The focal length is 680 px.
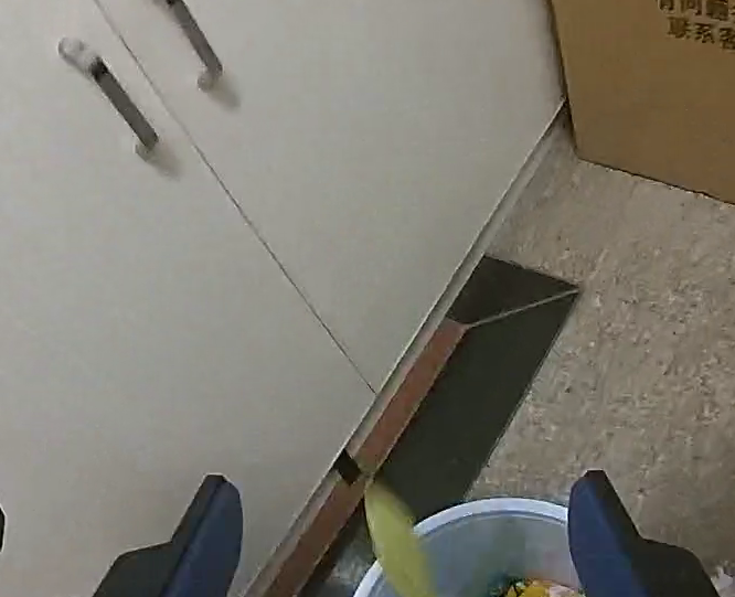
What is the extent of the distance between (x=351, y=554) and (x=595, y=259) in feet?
1.67

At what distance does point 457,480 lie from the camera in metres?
0.80

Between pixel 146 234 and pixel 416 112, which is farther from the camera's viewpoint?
pixel 416 112

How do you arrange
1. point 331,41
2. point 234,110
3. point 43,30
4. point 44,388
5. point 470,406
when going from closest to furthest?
point 43,30 → point 44,388 → point 234,110 → point 331,41 → point 470,406

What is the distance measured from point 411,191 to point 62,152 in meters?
0.41

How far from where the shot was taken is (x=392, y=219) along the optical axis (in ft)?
2.36

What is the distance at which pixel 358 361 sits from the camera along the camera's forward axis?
0.76 meters

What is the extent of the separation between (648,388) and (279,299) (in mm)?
464

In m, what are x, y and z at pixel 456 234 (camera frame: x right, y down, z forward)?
(0.110, -0.080, 0.843)

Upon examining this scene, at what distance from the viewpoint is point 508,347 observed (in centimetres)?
87.6

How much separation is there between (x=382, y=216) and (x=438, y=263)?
0.491 ft

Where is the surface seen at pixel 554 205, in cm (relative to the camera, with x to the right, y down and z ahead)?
(27.5, -13.8, 97.5)

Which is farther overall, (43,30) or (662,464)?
(662,464)

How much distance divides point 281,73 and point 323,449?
1.386ft

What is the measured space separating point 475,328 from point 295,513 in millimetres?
346

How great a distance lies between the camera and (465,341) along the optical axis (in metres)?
0.90

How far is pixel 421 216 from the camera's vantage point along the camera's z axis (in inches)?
30.14

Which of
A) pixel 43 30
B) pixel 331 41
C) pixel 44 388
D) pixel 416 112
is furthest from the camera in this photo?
pixel 416 112

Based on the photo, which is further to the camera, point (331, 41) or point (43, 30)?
point (331, 41)

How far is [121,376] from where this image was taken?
0.50m

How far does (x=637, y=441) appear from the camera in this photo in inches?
29.35

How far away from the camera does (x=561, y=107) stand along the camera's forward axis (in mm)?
972

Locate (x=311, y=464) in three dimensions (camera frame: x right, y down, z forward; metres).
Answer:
(-0.063, 0.185, 0.747)
